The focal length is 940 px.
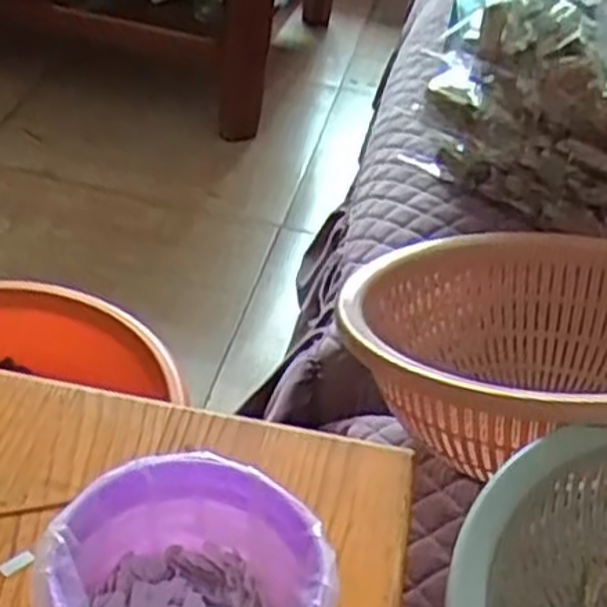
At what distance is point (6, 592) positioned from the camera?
429 millimetres

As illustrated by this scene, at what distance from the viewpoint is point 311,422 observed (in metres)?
0.749

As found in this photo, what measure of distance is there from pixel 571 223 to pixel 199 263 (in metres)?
0.735

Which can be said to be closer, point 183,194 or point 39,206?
point 39,206

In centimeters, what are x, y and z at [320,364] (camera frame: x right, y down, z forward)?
(1.3, 5.0, 75.7)

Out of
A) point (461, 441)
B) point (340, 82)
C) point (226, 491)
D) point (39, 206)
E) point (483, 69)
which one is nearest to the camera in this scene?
point (226, 491)

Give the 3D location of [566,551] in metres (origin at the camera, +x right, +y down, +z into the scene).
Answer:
(0.163, 0.154, 0.578)

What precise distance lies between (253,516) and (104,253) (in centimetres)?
105.0

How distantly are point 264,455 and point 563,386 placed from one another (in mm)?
332

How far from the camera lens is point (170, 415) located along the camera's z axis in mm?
532

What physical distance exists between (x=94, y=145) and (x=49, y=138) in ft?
0.286

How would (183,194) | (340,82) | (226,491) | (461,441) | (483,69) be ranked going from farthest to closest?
1. (340,82)
2. (183,194)
3. (483,69)
4. (461,441)
5. (226,491)

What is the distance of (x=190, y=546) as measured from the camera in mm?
422

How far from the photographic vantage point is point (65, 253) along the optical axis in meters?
1.405

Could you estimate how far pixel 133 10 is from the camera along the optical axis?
1679 mm

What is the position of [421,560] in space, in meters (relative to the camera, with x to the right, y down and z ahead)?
(0.076, 0.166, 0.596)

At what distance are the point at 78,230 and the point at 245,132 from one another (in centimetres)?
42.3

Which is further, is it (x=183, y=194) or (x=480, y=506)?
(x=183, y=194)

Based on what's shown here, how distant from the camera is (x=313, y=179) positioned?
1694mm

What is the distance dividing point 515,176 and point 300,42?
125.0 centimetres

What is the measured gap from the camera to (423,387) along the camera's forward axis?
559 mm

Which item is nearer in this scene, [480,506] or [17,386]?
[480,506]

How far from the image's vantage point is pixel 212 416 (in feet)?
1.741
